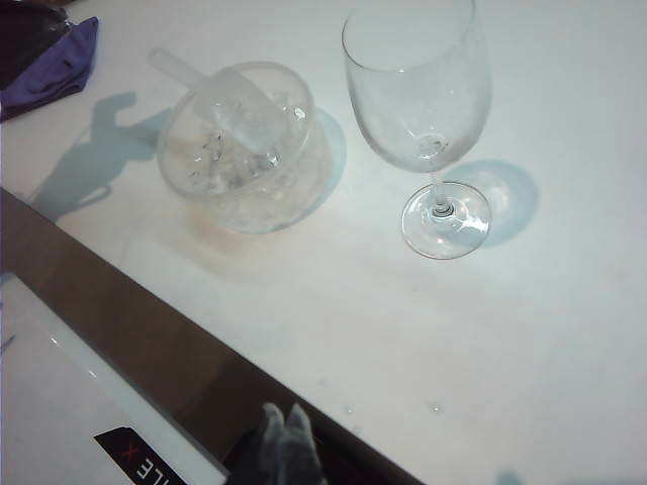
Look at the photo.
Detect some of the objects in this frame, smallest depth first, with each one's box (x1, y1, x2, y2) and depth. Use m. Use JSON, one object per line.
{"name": "clear wine glass", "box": [342, 0, 491, 260], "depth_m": 0.215}
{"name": "clear plastic scoop", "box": [148, 47, 288, 155], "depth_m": 0.446}

